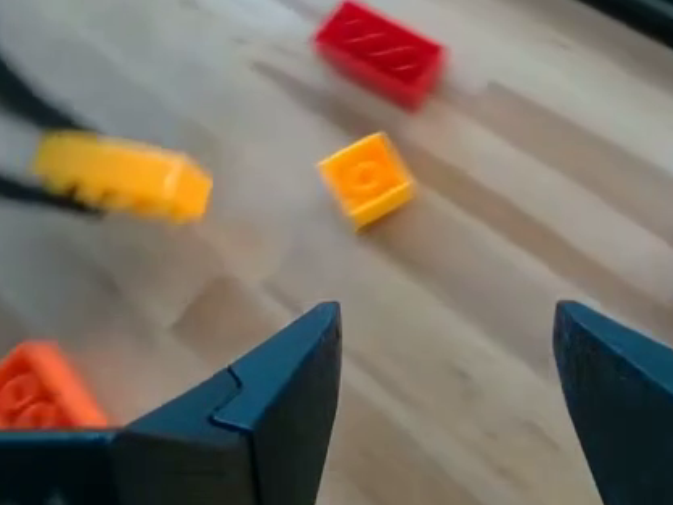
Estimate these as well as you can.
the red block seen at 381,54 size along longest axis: 6.6 cm
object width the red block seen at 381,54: 3.5 cm
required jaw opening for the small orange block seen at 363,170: 3.5 cm
